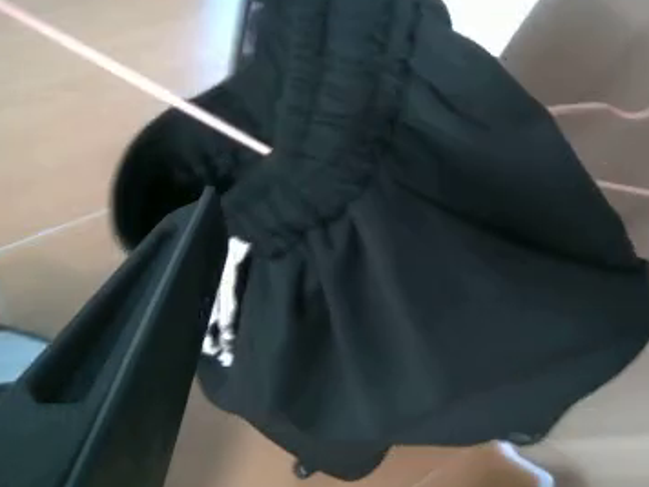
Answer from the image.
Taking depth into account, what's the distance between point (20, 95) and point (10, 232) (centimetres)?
29.7 cm

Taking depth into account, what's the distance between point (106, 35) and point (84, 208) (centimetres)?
42.1 cm

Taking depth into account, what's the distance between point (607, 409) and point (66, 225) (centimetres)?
106.7 cm

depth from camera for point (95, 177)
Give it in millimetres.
Roughly 1257 mm.

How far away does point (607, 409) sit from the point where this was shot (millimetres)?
Somewhere near 954 mm.

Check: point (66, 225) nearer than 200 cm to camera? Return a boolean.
true

